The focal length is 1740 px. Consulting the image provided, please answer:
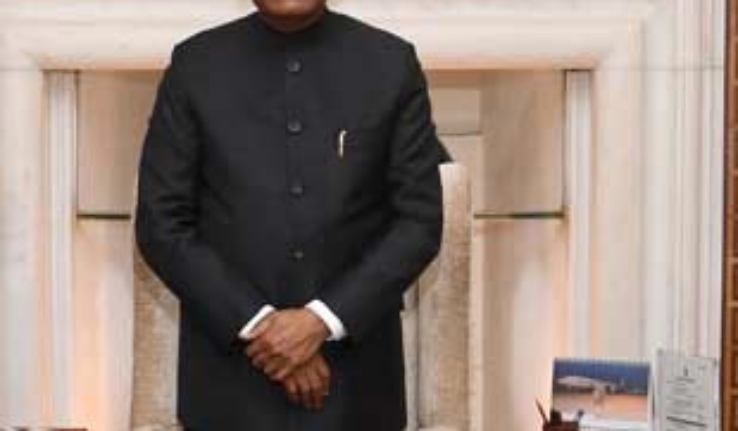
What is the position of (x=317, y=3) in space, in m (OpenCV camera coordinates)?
(-0.10, -0.40, 3.32)

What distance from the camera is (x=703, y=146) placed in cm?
452

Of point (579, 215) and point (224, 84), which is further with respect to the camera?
point (579, 215)

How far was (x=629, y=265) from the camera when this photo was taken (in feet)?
15.0

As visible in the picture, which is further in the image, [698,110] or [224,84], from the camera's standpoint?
[698,110]

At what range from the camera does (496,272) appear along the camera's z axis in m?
5.11

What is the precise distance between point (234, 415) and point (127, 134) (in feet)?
6.08

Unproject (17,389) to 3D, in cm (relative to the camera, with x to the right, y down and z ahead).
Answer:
(-93, 46, 459)

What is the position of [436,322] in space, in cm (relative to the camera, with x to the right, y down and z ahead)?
(16, 25, 404)

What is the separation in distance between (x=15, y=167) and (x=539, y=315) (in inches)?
59.5

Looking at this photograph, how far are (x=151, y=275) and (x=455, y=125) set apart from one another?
128 centimetres

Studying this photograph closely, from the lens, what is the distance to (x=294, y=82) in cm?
335

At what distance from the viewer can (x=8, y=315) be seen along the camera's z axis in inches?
181

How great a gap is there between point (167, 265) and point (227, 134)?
10.8 inches

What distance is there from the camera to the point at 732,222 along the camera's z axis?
4.52 m

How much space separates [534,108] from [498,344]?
716 mm

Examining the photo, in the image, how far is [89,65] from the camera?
458 cm

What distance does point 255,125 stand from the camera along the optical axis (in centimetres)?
334

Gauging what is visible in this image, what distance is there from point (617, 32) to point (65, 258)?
5.23 ft

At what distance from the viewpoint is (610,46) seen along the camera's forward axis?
14.9ft
